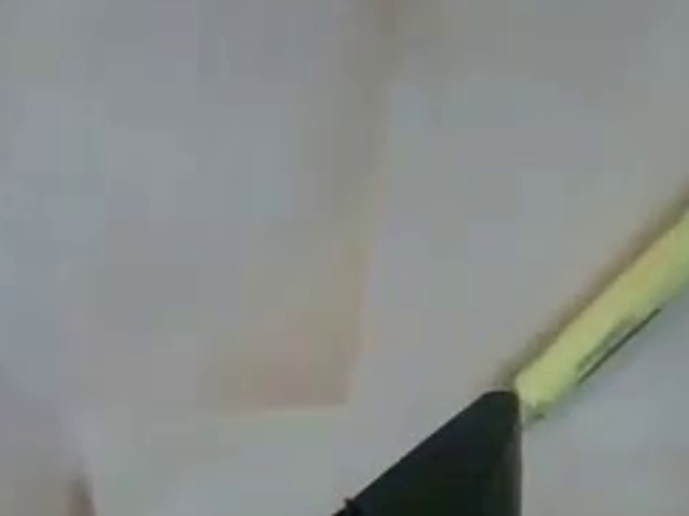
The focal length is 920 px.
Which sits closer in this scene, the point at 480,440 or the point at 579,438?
the point at 480,440

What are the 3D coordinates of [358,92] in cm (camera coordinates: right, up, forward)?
(0.2, 2.0, 11.5)

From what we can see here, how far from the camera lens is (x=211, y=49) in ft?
0.363

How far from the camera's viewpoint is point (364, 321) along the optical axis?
14.6cm

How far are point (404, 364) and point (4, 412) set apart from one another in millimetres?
62

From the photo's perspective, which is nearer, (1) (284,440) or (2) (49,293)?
(2) (49,293)

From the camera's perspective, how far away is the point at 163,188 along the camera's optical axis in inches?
4.96

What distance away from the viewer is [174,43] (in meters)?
0.110

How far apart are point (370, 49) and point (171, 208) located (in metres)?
0.036

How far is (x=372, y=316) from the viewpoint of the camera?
14.5cm

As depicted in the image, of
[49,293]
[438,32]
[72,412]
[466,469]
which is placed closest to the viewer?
[466,469]

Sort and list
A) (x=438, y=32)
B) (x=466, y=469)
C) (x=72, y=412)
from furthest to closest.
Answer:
(x=72, y=412) → (x=438, y=32) → (x=466, y=469)

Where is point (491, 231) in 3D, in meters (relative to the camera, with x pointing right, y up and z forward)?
(0.021, 0.004, 0.132)

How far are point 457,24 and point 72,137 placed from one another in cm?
4.8

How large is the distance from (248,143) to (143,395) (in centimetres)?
5.6

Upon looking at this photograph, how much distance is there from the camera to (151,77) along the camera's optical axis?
114 mm

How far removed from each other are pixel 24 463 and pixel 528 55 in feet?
0.370

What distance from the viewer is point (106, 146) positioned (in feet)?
0.397

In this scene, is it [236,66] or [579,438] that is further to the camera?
[579,438]

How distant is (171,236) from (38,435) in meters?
0.052

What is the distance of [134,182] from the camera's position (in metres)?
0.125

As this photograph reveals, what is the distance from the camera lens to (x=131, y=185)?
125 mm

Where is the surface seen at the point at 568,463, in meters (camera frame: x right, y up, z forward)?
(0.045, -0.041, 0.179)
